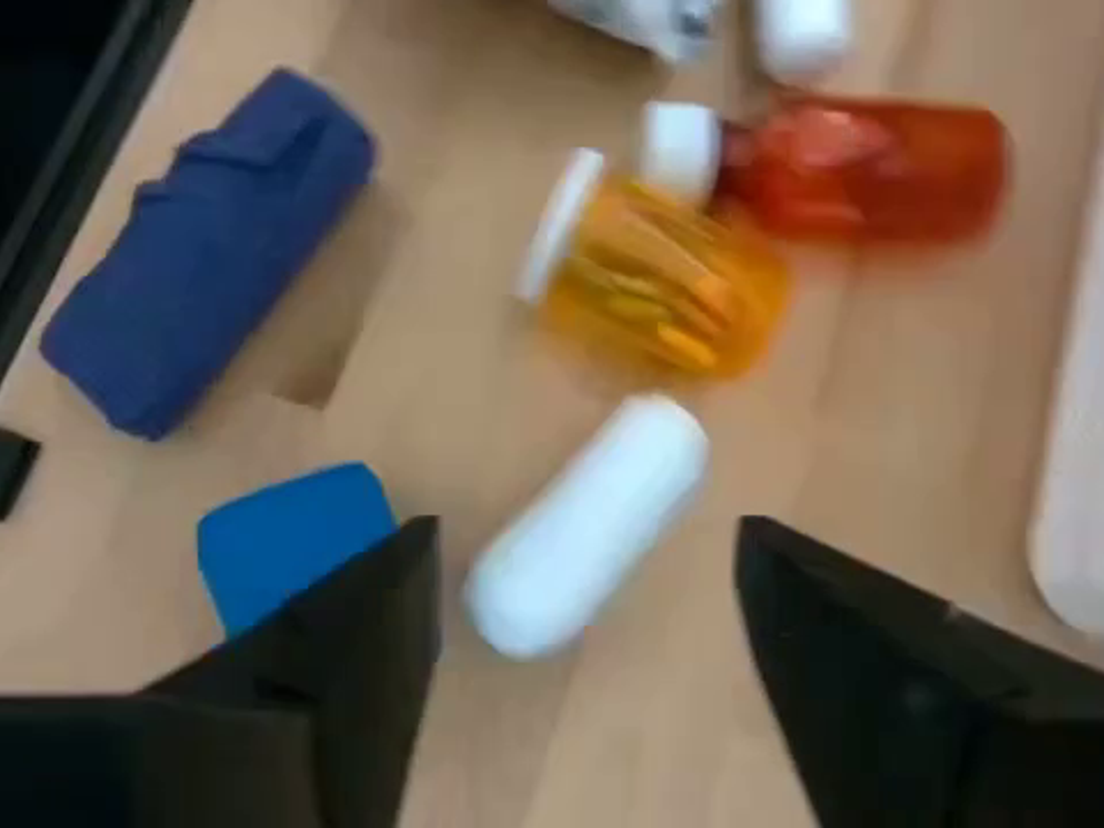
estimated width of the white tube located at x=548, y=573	2.9 centimeters
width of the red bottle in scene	4.2 centimeters
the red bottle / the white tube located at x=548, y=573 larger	the red bottle
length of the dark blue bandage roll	9.7 centimeters
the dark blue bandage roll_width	4.4 centimeters
